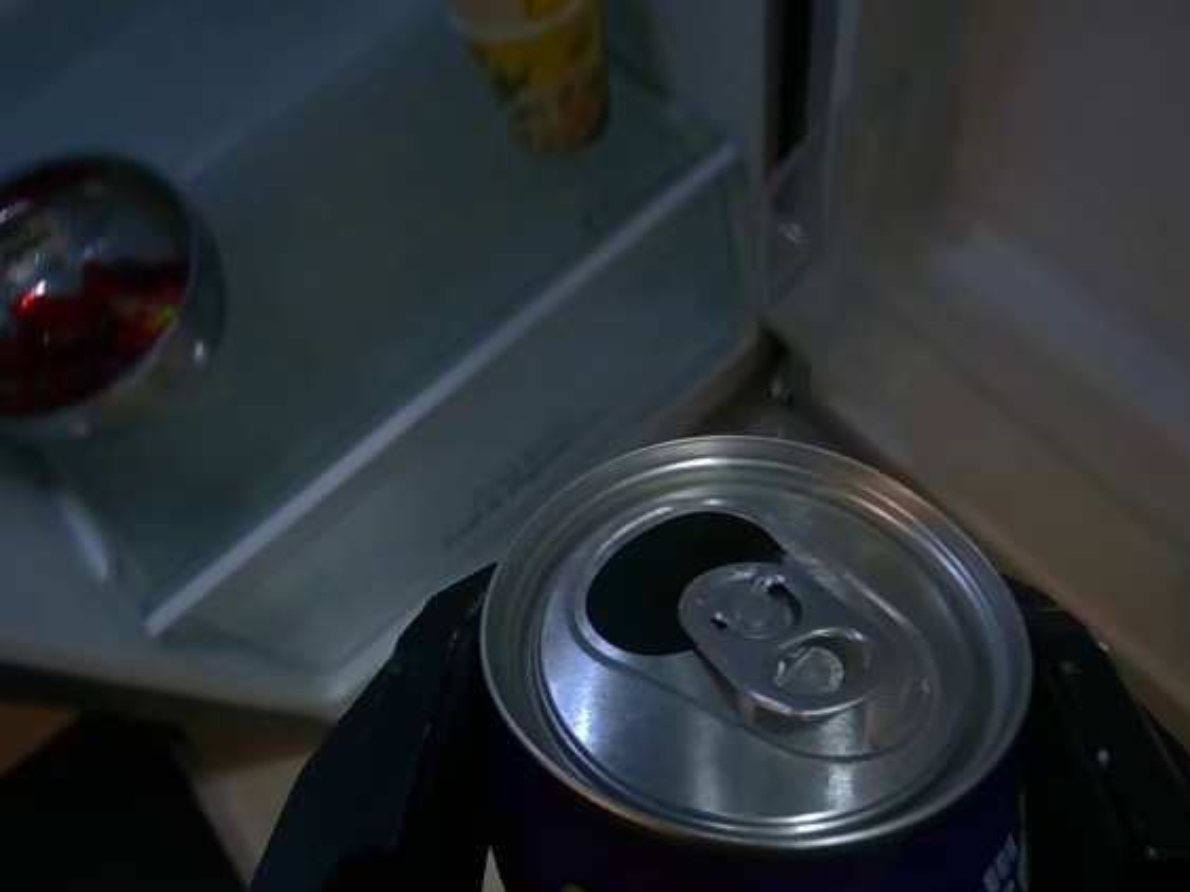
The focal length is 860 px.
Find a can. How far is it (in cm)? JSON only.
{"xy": [757, 660], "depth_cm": 7.7}
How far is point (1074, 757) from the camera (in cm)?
7.0
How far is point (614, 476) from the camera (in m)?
0.094
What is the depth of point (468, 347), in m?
0.481
